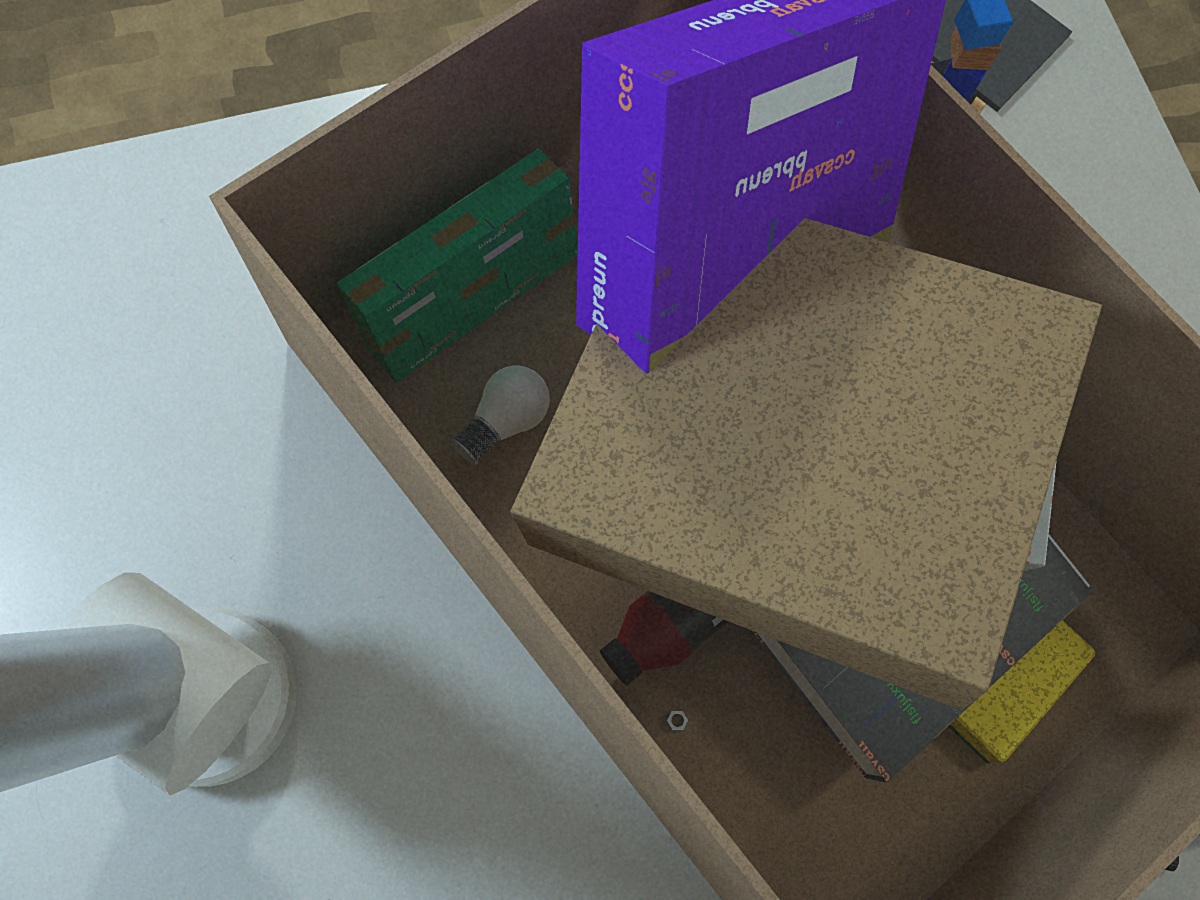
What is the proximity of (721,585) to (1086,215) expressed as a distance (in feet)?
1.81

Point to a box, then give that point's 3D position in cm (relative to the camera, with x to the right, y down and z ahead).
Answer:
(736, 148), at (7.0, -15.4, 57.2)

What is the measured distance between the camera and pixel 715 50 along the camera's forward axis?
21.37 inches

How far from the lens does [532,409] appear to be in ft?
2.62

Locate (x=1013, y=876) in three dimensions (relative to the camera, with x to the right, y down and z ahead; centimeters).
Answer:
(25.1, 25.9, 68.2)

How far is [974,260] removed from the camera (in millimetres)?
770

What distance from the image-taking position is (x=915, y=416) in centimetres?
60.0

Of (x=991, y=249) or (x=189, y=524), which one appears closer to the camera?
(x=991, y=249)

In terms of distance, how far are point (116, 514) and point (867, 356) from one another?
536mm

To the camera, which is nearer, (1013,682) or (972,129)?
(972,129)

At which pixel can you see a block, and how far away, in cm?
(983, 23), 81.3 cm

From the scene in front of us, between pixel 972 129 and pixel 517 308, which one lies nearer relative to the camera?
pixel 972 129

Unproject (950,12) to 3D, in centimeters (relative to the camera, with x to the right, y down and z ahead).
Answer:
(30.2, -37.7, 96.7)

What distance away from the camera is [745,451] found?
60.2cm

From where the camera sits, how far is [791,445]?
1.971 ft

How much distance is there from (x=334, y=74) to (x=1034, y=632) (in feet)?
5.07

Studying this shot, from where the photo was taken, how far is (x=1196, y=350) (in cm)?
65.2

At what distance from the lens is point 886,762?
0.72m

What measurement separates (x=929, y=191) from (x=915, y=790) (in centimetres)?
41.2
